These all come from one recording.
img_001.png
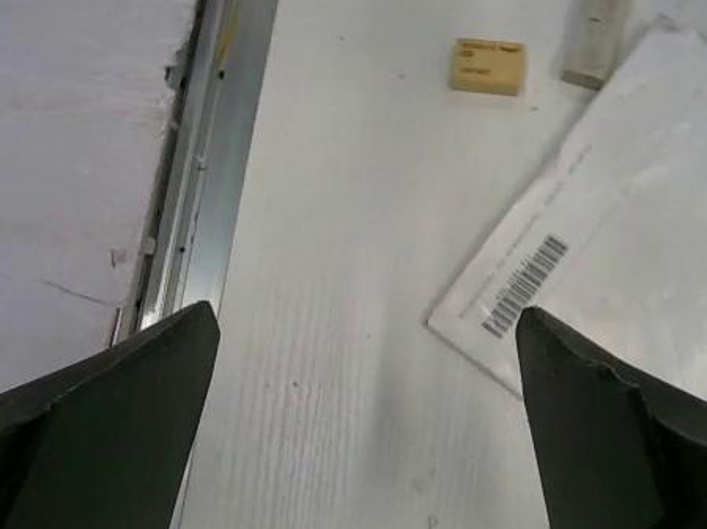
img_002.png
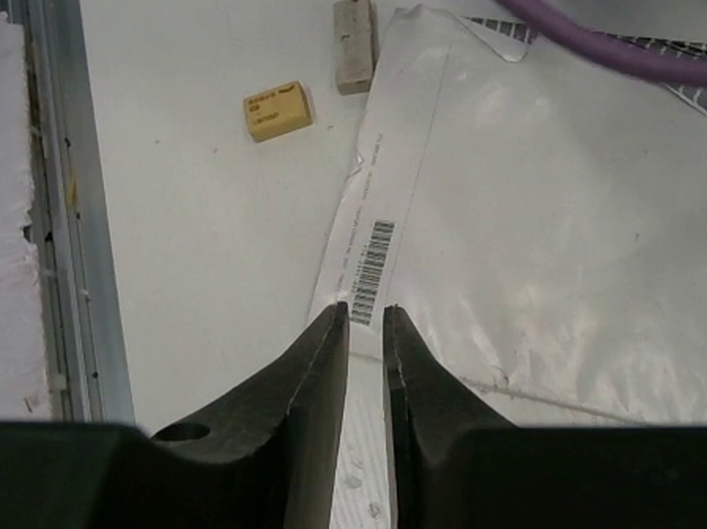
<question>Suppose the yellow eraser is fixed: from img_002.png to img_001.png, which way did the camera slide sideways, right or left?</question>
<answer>Left.</answer>
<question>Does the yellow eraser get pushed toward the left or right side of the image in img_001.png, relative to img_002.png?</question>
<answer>Right.</answer>
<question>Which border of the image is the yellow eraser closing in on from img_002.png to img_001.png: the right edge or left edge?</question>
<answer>Right edge.</answer>
